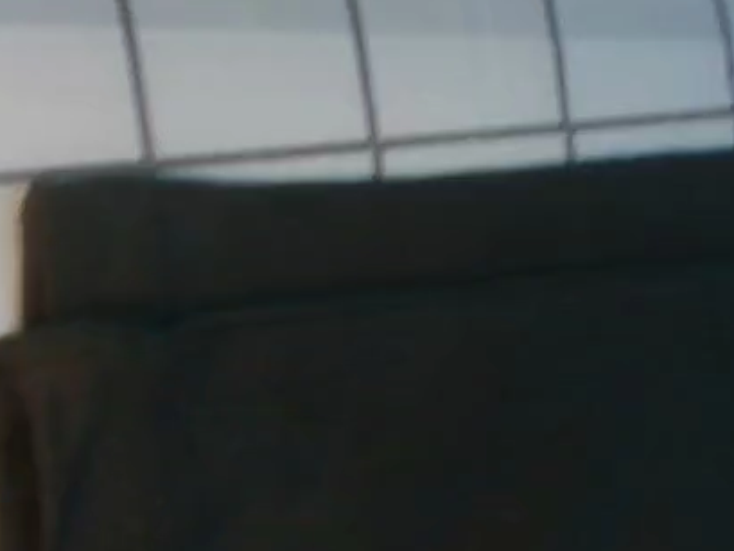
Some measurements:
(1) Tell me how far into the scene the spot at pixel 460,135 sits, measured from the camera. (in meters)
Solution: 0.32 m
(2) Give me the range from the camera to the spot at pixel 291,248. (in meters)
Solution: 0.30 m
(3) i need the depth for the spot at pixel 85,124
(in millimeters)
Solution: 282 mm
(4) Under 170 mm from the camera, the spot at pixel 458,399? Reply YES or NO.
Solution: NO
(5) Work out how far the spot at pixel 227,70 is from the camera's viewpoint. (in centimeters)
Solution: 30 cm
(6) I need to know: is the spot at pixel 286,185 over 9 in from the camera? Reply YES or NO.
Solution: YES
